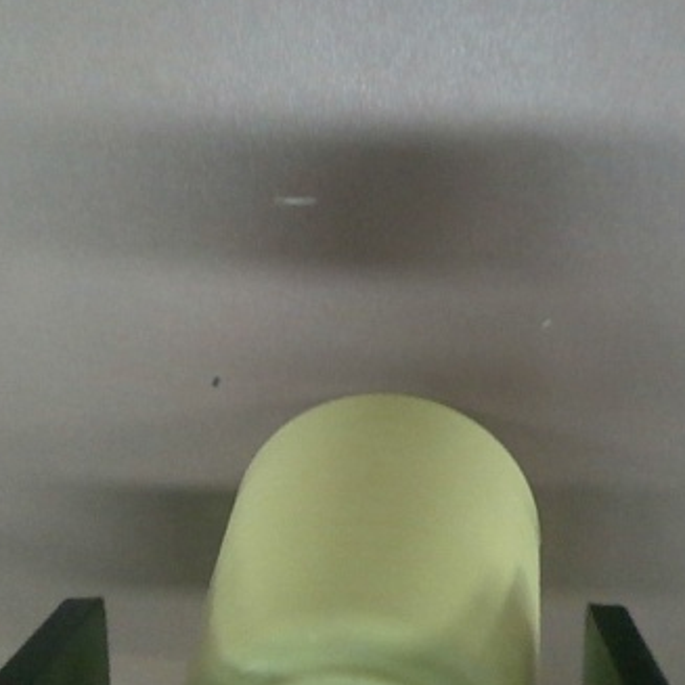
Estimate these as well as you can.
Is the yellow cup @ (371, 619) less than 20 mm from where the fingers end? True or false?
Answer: false
